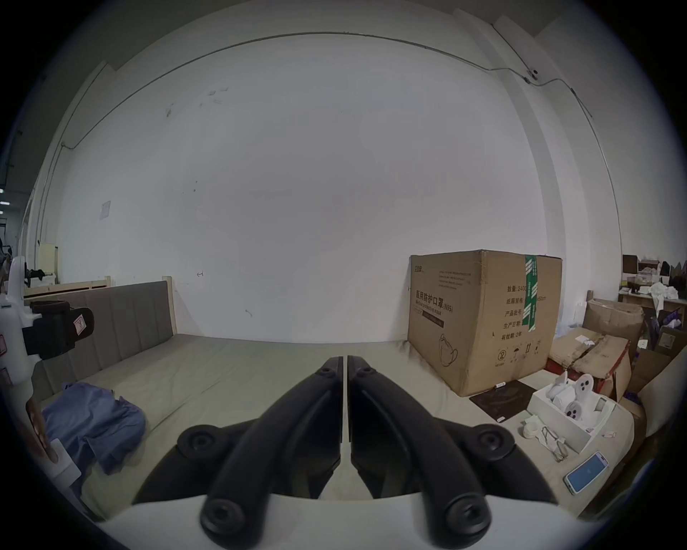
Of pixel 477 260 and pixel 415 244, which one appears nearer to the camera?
pixel 477 260

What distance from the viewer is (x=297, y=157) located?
1059mm

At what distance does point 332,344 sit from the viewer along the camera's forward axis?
1090mm

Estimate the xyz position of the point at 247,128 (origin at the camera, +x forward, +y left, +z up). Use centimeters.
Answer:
(102.0, 63.8, 97.1)

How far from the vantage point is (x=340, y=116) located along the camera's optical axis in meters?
1.056

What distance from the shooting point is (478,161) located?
1106 millimetres

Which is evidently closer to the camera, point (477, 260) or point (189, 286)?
point (477, 260)

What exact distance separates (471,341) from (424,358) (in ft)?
1.248

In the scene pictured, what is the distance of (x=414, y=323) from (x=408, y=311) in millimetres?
116

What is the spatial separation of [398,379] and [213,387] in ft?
2.298

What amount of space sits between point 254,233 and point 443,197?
1.160 m

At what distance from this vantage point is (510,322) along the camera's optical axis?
529 mm

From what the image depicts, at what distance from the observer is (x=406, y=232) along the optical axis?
1124 mm

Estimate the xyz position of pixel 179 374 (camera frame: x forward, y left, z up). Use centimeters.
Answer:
(59.1, 67.5, -40.8)

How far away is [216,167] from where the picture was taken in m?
1.023

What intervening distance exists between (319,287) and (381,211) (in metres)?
0.551

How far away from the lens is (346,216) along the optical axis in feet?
3.605

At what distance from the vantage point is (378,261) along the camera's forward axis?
3.690ft

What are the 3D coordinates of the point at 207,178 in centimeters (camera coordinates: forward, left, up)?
(102.3, 87.2, 62.3)

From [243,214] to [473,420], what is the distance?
54.82 inches

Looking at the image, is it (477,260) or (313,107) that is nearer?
(477,260)
